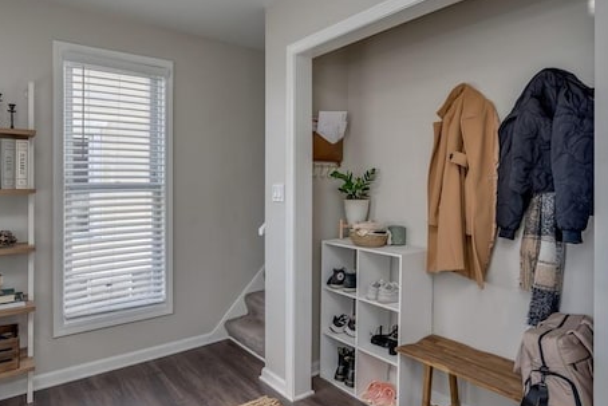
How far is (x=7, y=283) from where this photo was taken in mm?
2488

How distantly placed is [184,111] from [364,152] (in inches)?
61.0

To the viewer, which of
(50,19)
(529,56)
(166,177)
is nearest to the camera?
(529,56)

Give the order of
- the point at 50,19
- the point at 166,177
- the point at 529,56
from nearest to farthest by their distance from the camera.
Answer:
the point at 529,56, the point at 50,19, the point at 166,177

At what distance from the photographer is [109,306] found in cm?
295

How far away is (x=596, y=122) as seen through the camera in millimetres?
1600

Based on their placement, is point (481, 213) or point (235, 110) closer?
point (481, 213)

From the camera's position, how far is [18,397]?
2483 mm

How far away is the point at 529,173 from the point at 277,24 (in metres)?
1.82

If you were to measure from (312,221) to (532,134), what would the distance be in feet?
4.62

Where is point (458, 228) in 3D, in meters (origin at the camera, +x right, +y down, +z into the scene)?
(0.86, 0.14, 2.36)

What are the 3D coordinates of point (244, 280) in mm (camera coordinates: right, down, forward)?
(-585, 739, 3782)

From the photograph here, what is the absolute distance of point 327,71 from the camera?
9.70 ft

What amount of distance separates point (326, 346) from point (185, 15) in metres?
2.67

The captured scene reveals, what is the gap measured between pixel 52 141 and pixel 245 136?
164 cm

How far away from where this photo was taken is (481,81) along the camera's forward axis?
2367 mm

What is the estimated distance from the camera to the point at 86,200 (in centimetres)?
281

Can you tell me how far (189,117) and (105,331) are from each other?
1850 millimetres

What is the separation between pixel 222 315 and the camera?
363 cm

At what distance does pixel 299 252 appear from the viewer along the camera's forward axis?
8.71ft

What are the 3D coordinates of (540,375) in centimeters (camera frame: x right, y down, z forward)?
(97, 71, 179)

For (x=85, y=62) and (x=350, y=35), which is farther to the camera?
(x=85, y=62)
